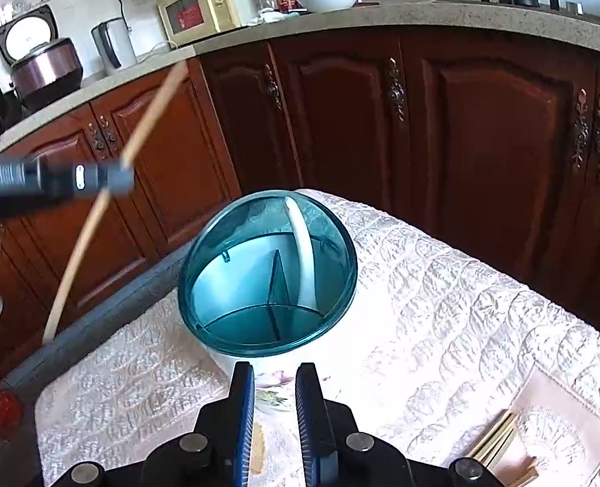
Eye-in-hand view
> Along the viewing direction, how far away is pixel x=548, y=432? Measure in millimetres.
About 190 mm from the camera.
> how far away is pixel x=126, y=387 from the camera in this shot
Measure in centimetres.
Looks like 30.4 cm.
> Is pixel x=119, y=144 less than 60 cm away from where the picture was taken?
no
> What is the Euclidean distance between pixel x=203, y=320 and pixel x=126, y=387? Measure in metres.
0.153 m
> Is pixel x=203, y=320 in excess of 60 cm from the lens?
no
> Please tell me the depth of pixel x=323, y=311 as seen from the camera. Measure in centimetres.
Close to 23.7 cm.
